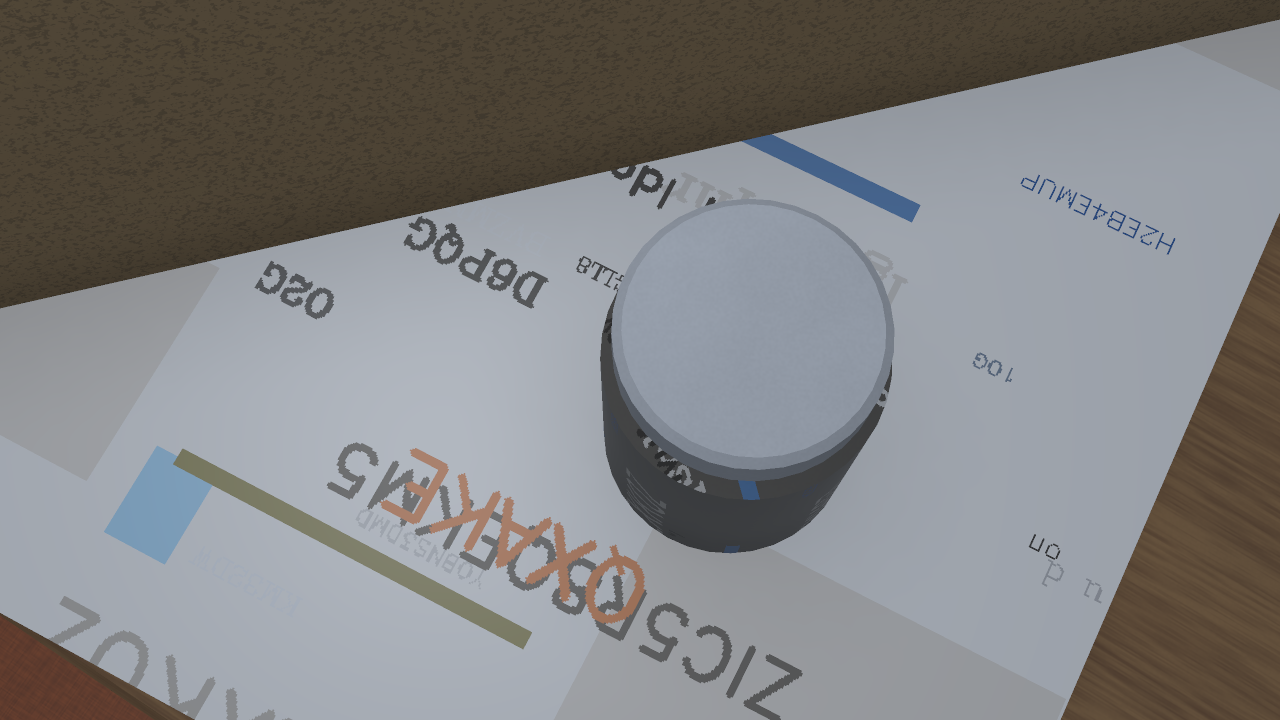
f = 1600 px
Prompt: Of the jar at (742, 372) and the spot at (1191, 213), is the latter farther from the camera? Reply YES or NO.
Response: YES

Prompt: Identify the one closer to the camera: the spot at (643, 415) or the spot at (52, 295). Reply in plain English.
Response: Between the spot at (643, 415) and the spot at (52, 295), the one more in the foreground is the spot at (643, 415).

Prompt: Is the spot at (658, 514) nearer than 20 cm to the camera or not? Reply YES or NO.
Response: NO

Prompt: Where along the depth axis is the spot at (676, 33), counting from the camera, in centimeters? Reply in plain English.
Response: The camera depth at the spot at (676, 33) is 36.4 cm.

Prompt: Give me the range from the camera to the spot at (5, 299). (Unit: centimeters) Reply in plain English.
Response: The camera is separated from the spot at (5, 299) by 41.4 cm.

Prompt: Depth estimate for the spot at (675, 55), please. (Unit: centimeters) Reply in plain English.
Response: From where the picture was taken, the spot at (675, 55) is about 37.4 cm away.

